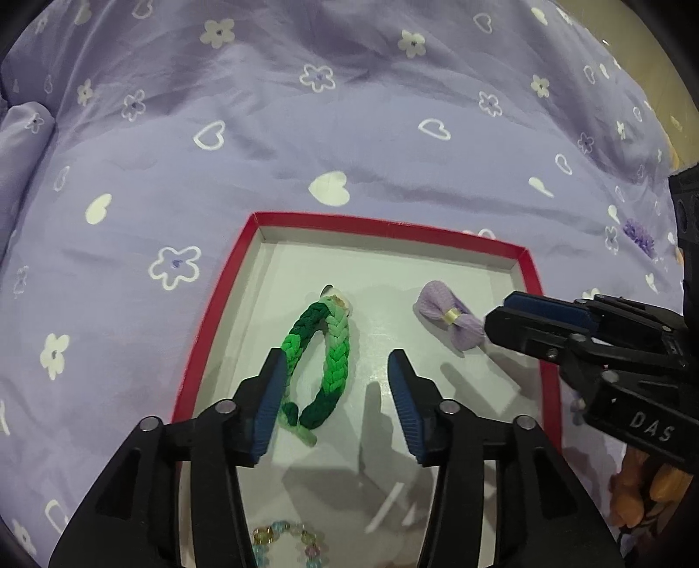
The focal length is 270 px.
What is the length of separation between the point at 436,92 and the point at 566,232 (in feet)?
0.77

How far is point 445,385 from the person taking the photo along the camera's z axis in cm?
14.5

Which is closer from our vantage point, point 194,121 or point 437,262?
point 437,262

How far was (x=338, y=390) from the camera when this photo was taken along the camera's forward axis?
137 millimetres

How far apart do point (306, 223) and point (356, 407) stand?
0.417 feet

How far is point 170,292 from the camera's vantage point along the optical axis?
162 millimetres

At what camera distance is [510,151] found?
252 millimetres

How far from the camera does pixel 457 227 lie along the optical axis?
0.21 metres

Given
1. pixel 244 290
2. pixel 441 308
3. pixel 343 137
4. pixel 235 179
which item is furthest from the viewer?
pixel 343 137

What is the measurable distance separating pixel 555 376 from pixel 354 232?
0.17 metres

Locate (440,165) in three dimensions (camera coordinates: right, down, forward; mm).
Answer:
(101, -119, 231)

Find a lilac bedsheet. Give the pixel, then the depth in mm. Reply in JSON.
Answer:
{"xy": [349, 109], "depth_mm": 246}

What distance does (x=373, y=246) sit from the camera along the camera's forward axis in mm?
195

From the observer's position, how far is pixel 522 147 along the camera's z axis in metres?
0.26

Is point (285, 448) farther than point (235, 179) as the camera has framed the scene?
No

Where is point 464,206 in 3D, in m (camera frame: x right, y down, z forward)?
(0.115, -0.073, 0.217)

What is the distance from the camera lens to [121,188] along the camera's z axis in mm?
198

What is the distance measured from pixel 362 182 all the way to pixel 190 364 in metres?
0.20
